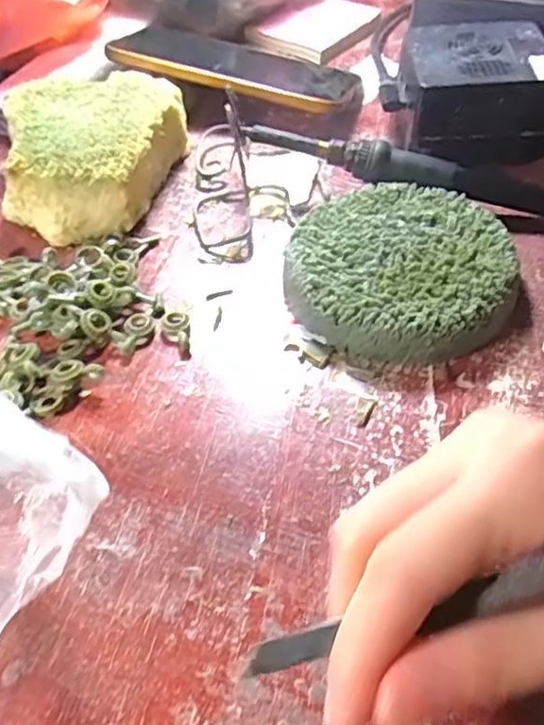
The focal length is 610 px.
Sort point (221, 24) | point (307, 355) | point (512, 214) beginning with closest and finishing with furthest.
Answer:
point (307, 355) → point (512, 214) → point (221, 24)

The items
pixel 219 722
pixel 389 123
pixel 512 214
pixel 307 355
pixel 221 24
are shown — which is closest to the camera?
pixel 219 722

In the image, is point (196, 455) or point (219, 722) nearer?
point (219, 722)

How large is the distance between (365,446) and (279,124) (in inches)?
10.05

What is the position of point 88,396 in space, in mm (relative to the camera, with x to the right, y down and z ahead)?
(-81, 15, 266)

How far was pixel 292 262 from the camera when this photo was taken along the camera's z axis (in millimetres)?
286

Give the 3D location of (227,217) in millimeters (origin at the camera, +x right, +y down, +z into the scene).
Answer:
(-25, -81, 344)

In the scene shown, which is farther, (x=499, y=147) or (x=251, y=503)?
(x=499, y=147)

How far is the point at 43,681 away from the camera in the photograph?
191 millimetres

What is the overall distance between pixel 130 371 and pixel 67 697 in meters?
0.132

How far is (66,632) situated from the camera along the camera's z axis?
7.91 inches

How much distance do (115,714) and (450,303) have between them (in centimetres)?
19.7

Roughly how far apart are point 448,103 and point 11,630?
0.318m

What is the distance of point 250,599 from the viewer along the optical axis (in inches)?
8.10

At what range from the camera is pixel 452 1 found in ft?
1.268

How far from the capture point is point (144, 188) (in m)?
0.335

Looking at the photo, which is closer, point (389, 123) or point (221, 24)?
point (389, 123)

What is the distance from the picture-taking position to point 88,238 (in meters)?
0.328

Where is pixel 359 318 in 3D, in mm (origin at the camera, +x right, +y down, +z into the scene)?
(37, -19, 262)

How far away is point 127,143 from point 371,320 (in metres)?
0.163

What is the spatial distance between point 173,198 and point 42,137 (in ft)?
0.249

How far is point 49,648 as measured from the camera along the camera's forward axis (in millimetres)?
198

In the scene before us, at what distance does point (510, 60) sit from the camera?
0.338m
